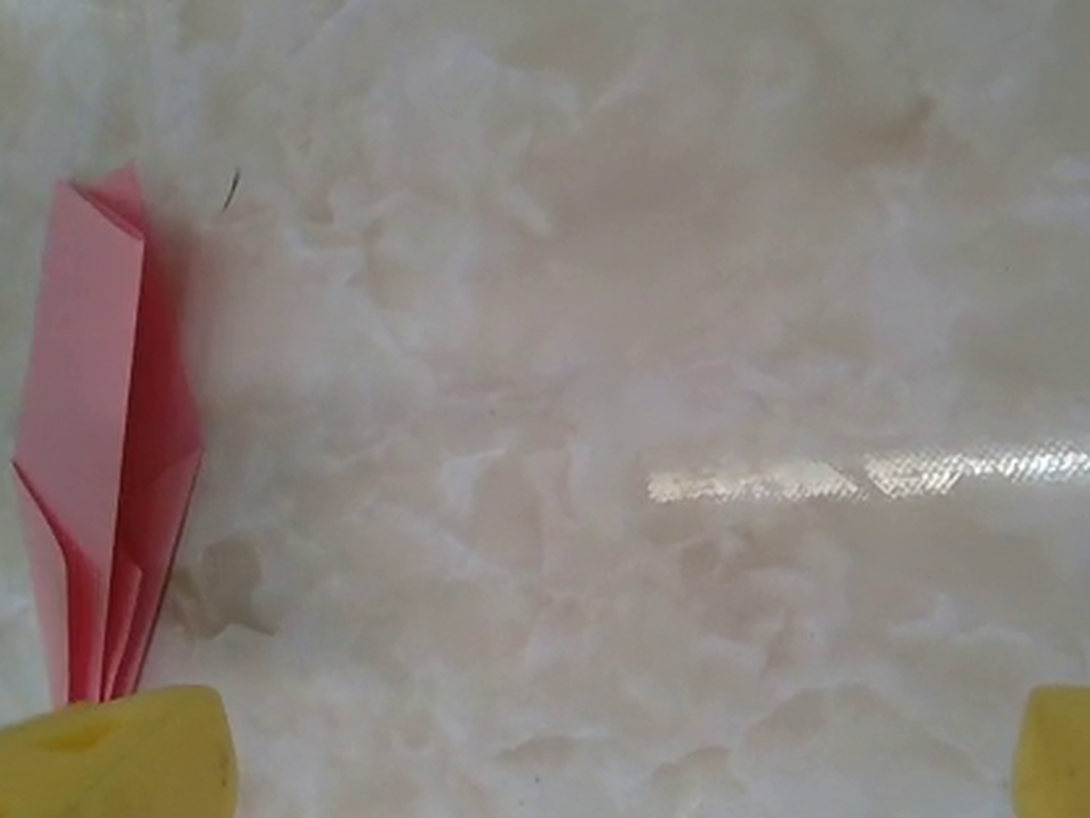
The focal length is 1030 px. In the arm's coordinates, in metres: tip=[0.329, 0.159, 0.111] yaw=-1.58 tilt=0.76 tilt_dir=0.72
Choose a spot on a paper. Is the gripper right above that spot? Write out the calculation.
Paper: at (111, 429)
Where the gripper would land: (938, 591)
Error right in the image: about -0.246 m
Error up in the image: about 0.031 m
Image right, in the arm's axes = (cos(yaw), sin(yaw)) = (cos(-1.58), sin(-1.58)) = (-0.009, -1.000)
Image up, in the arm's axes = (-sin(yaw), cos(yaw)) = (1.000, -0.009)
Move = error right * image right + error up * image up = -0.246 * (-0.009, -1.000) + 0.031 * (1.000, -0.009) = (0.033, 0.246) m
Goal = tip + move = (0.329, 0.159) + (0.033, 0.246) = (0.362, 0.405) m
Distance to move = sqrt(0.033^2 + 0.246^2) = 0.248 m
Lined up (within 0.02 m)? 0.248 >= 0.02, so no
